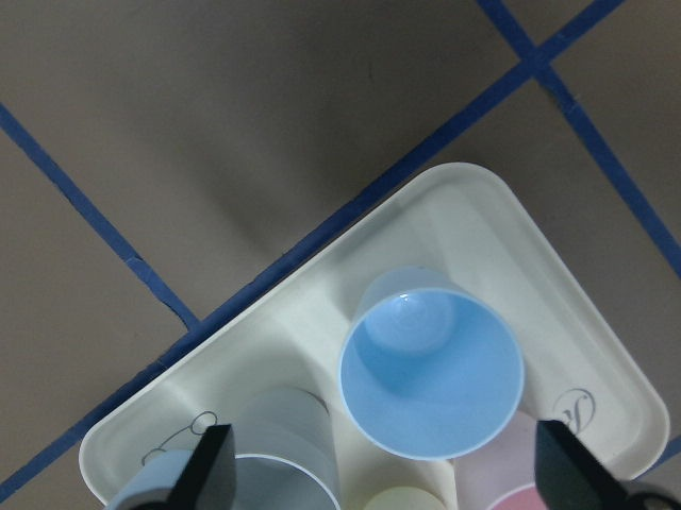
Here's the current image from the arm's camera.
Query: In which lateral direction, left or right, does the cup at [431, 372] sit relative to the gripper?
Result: The cup at [431, 372]? right.
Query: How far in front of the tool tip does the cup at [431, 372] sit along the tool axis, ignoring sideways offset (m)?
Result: 0.086 metres in the pointing direction.
